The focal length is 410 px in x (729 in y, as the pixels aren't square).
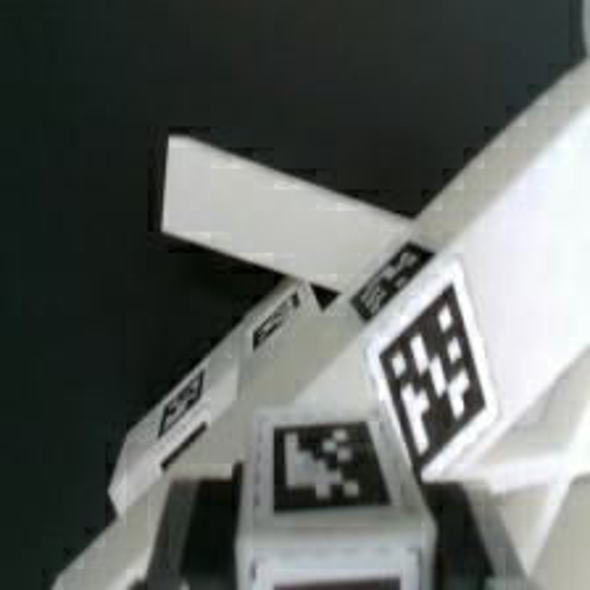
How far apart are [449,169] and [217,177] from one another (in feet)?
0.341

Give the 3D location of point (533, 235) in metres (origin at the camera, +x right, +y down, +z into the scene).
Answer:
(0.065, -0.009, 0.117)

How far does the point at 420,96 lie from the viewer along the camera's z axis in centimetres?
18.4

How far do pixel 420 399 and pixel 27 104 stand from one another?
174 mm

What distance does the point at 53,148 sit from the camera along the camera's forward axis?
18.1 centimetres

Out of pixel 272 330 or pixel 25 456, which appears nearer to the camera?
pixel 272 330

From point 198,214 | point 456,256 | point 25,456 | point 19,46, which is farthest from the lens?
point 25,456

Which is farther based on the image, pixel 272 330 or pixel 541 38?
pixel 541 38

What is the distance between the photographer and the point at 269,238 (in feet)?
0.513

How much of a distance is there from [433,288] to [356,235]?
0.046m

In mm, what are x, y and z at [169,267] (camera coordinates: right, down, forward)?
(-59, -6, 189)

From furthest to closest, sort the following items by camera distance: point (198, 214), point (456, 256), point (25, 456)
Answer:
point (25, 456) > point (198, 214) > point (456, 256)

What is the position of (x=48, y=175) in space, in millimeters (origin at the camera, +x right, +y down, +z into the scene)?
(-109, -28, 182)

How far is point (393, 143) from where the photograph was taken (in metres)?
0.186

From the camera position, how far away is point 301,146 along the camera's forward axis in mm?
185

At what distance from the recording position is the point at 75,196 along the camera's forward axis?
18.4 centimetres

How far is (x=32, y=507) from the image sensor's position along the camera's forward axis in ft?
0.654

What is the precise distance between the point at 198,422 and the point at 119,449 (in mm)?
65

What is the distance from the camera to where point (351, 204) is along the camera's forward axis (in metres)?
0.157

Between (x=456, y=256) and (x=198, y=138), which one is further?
(x=198, y=138)

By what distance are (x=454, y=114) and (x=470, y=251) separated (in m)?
0.082

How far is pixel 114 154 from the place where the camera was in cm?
18.2

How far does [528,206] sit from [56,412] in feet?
0.650
